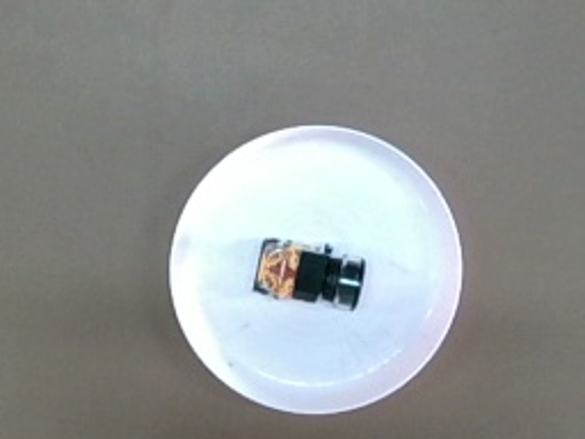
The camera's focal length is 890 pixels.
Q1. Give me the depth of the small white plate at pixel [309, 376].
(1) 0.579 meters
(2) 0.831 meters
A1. (1)

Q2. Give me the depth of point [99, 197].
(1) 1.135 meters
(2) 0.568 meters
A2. (2)

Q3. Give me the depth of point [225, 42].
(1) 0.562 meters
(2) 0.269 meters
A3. (1)

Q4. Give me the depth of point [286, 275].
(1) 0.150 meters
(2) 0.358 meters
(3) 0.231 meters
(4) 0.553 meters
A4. (4)

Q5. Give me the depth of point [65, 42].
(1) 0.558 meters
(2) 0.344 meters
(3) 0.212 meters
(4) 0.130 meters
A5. (1)

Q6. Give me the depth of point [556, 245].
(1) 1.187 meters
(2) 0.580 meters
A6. (2)

